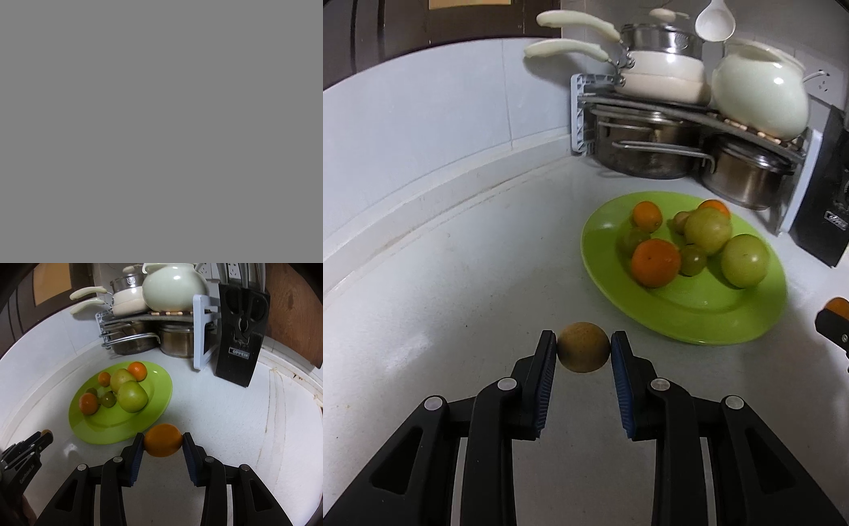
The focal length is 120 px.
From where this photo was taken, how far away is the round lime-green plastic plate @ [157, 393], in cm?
21.9 cm

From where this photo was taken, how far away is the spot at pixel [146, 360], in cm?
33.9 cm

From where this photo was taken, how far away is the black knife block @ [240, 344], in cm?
18.2 cm

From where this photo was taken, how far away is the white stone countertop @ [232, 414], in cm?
18.6 cm

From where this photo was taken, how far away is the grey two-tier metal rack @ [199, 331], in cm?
19.2 cm

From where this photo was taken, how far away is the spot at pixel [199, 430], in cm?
17.5 cm

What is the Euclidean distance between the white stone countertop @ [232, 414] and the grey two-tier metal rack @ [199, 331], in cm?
15.6 cm

